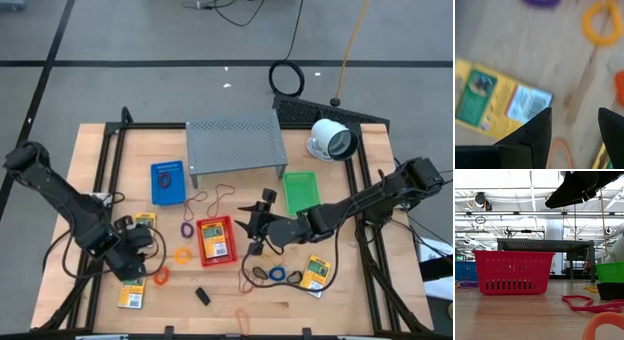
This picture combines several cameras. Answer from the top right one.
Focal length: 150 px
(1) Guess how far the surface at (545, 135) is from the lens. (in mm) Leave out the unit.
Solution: 81
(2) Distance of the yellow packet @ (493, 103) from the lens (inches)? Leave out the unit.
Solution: 7.3
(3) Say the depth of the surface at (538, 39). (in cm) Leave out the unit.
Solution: 18.7
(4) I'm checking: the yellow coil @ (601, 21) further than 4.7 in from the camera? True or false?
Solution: true
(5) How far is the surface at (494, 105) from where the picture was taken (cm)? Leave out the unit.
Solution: 18.5
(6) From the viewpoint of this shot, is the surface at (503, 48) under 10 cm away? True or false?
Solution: false
